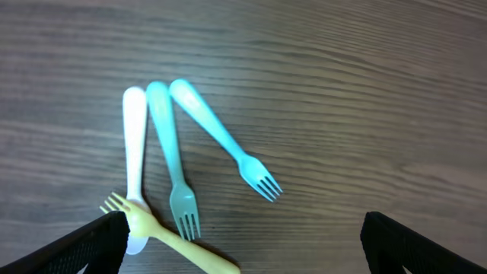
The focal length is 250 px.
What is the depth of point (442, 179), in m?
0.32
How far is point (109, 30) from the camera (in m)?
0.23
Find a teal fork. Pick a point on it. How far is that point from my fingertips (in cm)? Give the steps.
Where the fingertips would meet: at (240, 226), depth ≈ 9.5 cm
Teal fork: at (181, 199), depth ≈ 24.6 cm
Forward = object depth − fingertip depth = 24.6 − 9.5 = 15.1 cm
Right of the fingertips ≈ -5.9 cm
Down from the fingertips ≈ 2.8 cm
Total distance = √(forward² + right² + down²) = √(15.1² + (-5.9)² + 2.8²) = 16.5 cm
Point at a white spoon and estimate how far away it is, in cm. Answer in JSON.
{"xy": [134, 103], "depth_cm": 23.6}
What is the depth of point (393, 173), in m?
0.30
